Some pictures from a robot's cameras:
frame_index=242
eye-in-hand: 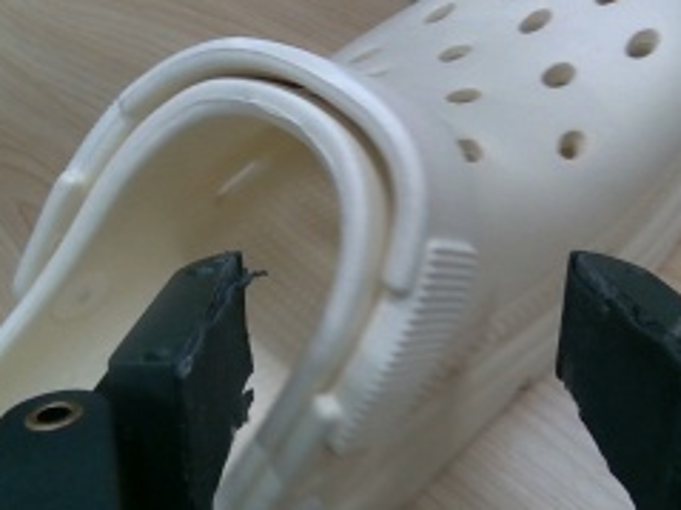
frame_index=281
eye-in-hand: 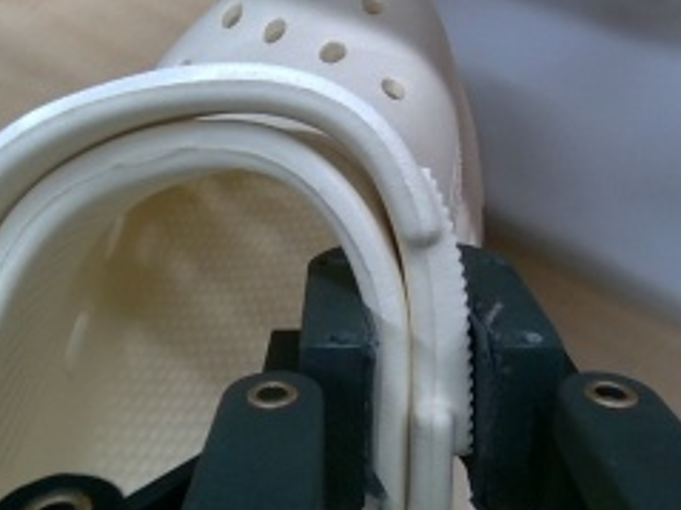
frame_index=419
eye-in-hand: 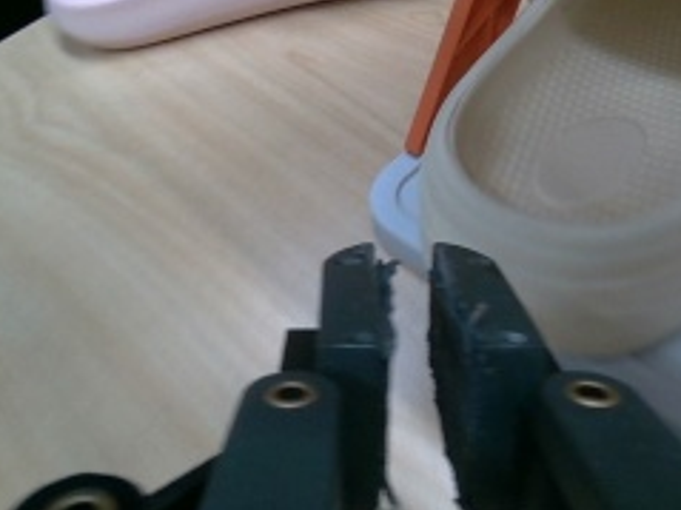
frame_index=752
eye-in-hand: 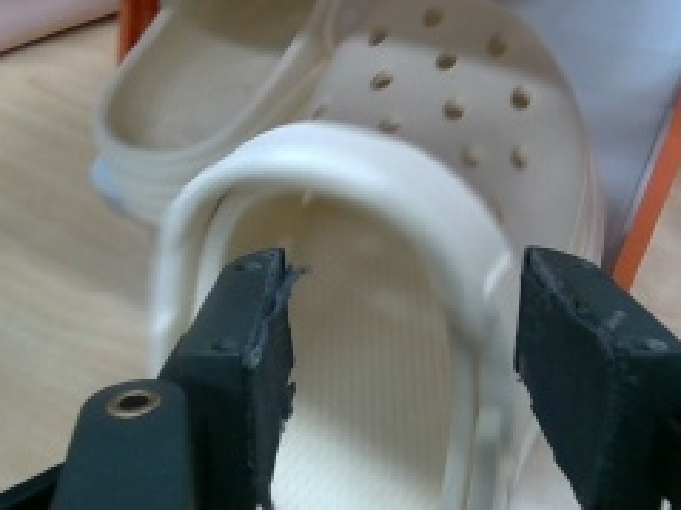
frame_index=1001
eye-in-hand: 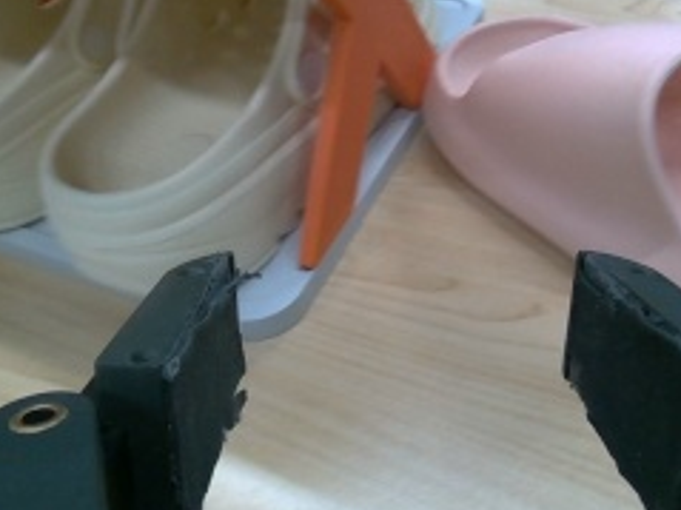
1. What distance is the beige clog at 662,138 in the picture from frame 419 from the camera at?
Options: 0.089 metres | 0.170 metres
0.170 metres
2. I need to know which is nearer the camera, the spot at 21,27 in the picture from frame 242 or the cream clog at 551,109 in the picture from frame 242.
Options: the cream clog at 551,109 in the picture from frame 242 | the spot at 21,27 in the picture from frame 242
the cream clog at 551,109 in the picture from frame 242
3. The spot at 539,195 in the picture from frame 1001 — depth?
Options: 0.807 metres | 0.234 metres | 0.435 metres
0.234 metres
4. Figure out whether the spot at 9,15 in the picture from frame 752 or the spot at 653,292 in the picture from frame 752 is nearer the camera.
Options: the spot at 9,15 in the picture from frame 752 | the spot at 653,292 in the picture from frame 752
the spot at 653,292 in the picture from frame 752
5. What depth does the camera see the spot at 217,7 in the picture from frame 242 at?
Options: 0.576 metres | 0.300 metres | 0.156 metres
0.300 metres
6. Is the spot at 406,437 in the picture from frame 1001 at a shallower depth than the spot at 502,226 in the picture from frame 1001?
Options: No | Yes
Yes
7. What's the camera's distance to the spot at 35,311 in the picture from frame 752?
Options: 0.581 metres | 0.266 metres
0.266 metres
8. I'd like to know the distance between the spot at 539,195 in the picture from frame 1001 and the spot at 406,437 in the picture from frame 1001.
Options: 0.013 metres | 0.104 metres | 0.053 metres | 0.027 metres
0.104 metres
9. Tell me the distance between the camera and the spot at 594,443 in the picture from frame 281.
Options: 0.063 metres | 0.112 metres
0.063 metres
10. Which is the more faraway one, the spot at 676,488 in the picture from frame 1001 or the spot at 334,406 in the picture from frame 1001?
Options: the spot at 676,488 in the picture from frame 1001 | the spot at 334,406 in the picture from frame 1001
the spot at 334,406 in the picture from frame 1001
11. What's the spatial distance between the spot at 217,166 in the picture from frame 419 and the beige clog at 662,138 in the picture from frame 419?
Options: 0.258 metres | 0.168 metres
0.168 metres
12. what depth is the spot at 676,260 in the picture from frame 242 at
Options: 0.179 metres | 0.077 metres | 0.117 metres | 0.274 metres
0.179 metres
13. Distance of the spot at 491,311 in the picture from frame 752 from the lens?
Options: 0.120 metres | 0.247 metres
0.120 metres
